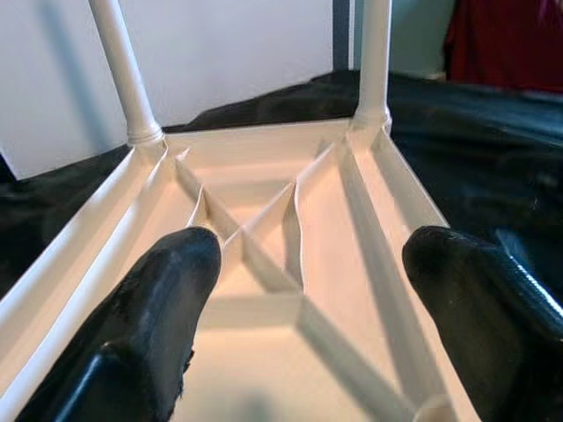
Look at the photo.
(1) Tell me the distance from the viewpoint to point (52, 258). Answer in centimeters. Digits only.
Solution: 25.5
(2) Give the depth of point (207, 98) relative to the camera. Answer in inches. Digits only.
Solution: 28.3
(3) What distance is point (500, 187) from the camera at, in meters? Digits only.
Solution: 0.380
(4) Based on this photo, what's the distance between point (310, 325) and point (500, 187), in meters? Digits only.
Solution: 0.295
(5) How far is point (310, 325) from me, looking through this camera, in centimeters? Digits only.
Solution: 20.1
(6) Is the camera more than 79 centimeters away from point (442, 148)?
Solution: No.
